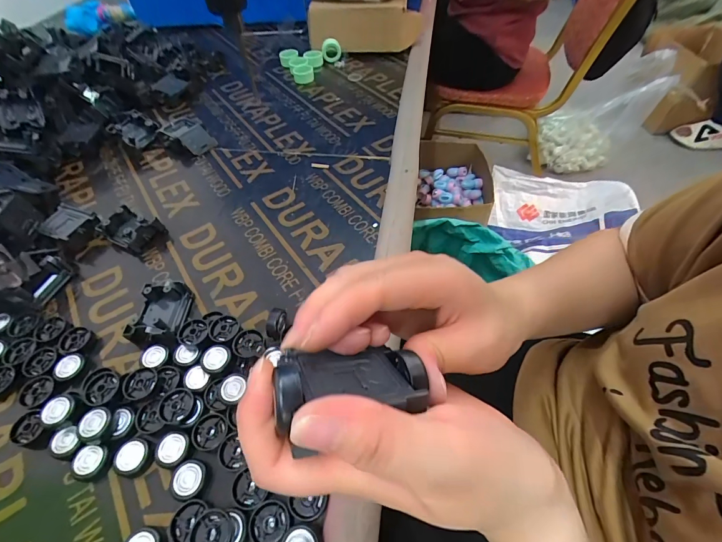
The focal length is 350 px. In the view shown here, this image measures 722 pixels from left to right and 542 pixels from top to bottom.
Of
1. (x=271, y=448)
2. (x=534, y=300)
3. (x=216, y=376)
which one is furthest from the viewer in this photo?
(x=216, y=376)

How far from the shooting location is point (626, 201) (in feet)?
3.990

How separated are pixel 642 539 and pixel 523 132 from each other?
4.795ft

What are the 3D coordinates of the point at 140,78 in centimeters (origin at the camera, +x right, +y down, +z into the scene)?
(-35.1, -30.5, 55.5)

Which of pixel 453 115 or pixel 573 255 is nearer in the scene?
pixel 573 255

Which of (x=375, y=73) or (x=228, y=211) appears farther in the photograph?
(x=375, y=73)

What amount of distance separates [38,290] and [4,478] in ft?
0.537

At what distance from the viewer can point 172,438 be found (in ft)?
0.801

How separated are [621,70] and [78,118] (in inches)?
76.50

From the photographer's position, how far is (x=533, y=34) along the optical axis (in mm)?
1050

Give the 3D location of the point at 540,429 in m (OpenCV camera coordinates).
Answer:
(0.145, 0.129, 0.283)

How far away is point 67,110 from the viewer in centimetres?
47.9

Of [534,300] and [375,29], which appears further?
[375,29]

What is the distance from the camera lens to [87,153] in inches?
18.44

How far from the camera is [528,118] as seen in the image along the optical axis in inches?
44.88

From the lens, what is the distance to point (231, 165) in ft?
1.475

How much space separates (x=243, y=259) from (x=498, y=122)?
1254 millimetres

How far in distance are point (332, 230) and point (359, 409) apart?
0.272m

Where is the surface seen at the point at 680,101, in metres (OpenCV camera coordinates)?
(1.343, -0.711, 1.468)

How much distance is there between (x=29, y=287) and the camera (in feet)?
1.061

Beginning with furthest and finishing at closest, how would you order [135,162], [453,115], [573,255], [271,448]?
[453,115] → [135,162] → [573,255] → [271,448]

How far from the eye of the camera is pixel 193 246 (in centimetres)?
36.6

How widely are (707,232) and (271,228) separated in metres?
0.351
